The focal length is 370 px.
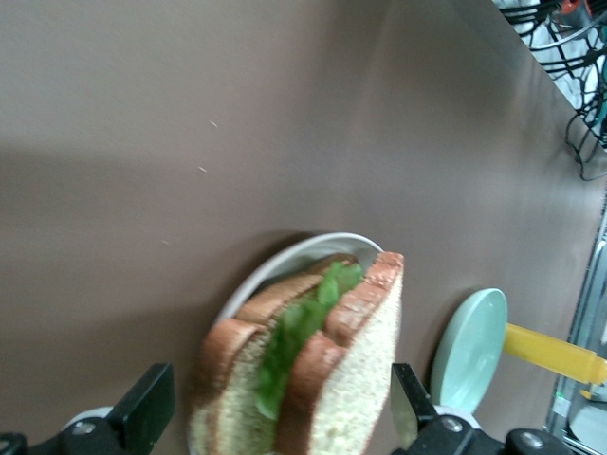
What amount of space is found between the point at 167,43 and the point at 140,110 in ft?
0.113

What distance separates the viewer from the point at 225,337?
0.184 metres

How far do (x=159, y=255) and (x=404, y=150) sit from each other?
0.739ft

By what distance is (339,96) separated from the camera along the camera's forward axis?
25.5 cm

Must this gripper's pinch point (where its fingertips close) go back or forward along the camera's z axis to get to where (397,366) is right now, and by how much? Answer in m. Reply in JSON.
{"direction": "back", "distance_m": 0.021}

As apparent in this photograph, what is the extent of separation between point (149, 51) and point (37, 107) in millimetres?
53

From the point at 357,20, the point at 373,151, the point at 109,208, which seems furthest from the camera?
the point at 373,151

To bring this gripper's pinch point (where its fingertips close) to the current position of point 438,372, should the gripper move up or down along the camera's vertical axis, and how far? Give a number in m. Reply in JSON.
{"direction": "down", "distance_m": 0.108}

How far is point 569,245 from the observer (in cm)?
90.9

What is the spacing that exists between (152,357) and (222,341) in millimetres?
48

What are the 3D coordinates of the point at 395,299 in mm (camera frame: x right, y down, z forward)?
(54, 41, 226)

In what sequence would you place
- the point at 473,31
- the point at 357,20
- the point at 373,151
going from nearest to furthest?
the point at 357,20
the point at 373,151
the point at 473,31

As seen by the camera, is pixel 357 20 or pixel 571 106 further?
pixel 571 106

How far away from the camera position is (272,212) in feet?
0.773

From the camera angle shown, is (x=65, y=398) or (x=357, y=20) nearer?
(x=65, y=398)

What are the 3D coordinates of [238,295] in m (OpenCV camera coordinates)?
(-0.038, 0.035, 0.204)

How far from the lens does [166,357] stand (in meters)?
0.205

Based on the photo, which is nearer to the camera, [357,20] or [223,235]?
[223,235]

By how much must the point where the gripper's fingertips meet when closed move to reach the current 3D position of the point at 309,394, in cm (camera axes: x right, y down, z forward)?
(1.2, 1.1, 0.1)

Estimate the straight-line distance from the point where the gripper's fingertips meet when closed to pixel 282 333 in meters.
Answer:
0.043

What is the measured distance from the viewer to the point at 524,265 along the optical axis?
65.9cm

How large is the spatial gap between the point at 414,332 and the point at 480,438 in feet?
1.062

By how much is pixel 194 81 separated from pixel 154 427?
15.6 centimetres

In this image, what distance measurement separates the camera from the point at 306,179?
25.0 cm

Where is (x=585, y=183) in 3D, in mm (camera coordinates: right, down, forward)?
(682, -118, 891)

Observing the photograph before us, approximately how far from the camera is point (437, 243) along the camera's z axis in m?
0.403

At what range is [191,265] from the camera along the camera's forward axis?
204mm
